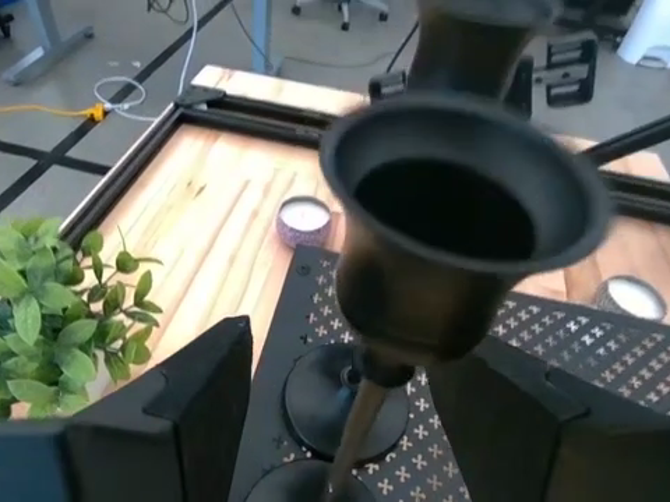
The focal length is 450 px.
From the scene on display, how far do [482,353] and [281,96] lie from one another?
700 mm

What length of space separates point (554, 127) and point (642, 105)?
754mm

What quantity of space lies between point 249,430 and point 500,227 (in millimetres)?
201

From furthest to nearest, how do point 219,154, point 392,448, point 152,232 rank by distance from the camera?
point 219,154
point 152,232
point 392,448

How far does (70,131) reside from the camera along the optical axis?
6.469 feet

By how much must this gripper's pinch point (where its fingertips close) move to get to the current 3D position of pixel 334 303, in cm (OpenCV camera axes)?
(-0.2, 1.4, 18.2)

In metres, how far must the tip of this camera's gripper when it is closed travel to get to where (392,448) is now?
0.15

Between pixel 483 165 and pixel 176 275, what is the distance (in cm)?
43.6

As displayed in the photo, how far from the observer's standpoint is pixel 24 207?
5.315 ft

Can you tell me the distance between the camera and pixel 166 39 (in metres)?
2.69

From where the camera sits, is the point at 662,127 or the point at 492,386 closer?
the point at 492,386

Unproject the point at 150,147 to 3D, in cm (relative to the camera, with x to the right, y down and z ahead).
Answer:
(-24.4, -13.7, 57.8)

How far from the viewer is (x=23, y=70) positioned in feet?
7.16

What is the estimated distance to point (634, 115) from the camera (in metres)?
2.69

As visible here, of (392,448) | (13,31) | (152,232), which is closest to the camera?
(392,448)

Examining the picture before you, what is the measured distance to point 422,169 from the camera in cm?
6.9

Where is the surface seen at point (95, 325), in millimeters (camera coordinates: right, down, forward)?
(-150, 47, 271)

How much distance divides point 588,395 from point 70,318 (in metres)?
0.30

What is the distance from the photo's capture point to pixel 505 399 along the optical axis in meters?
0.07

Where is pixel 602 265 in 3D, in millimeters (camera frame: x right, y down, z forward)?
(315, 17, 557)

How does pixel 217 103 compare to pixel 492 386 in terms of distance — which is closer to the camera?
pixel 492 386

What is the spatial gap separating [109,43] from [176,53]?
1.353 ft

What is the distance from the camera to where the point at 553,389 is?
69 mm

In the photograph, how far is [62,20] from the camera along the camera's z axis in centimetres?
265.4

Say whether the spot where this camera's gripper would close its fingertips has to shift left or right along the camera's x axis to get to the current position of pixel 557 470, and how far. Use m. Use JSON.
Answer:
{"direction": "right", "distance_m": 0.028}

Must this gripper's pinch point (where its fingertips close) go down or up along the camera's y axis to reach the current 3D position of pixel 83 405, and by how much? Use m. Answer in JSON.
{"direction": "down", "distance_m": 0.075}

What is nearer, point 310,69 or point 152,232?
point 152,232
